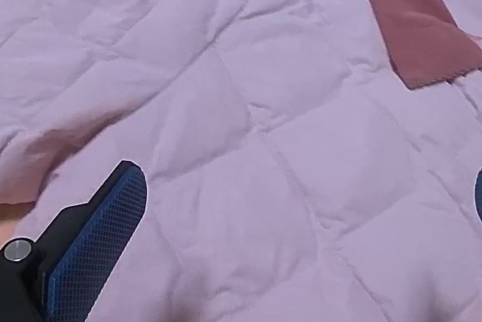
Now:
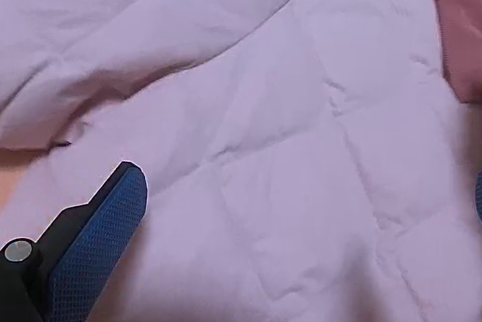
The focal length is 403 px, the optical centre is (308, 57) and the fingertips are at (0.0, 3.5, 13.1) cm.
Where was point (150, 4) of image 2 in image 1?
[90, 75]
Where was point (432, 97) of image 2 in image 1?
[376, 92]
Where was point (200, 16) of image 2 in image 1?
[127, 75]
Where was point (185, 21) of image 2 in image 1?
[116, 82]
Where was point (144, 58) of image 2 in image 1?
[81, 116]
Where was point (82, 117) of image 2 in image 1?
[54, 170]
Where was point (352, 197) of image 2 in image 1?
[283, 202]
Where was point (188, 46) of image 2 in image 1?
[118, 100]
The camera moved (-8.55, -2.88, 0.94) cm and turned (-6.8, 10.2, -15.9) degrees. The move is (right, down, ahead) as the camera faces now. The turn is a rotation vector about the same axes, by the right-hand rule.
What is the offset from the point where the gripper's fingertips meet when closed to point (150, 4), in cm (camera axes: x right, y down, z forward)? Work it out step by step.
Same point in image 1: (90, 75)
Lens distortion: too large to triangulate
Depth by eye ≈ 17.3 cm
Right of the camera ≈ -7.2 cm
Down from the camera ≈ -2.4 cm
From the fingertips = (right, down, depth) − fingertips = (-7.2, -2.4, 17.3) − (0.0, 3.5, 13.1) = (-7.2, -5.9, 4.2) cm
Between the fingers? no
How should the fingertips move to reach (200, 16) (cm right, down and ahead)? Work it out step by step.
Same point in image 1: (127, 75)
Lens distortion: too large to triangulate
Depth by eye ≈ 18.7 cm
Right of the camera ≈ -5.2 cm
Down from the camera ≈ -2.0 cm
From the fingertips = (right, down, depth) − fingertips = (-5.2, -2.0, 18.7) − (0.0, 3.5, 13.1) = (-5.2, -5.5, 5.6) cm
Between the fingers? no
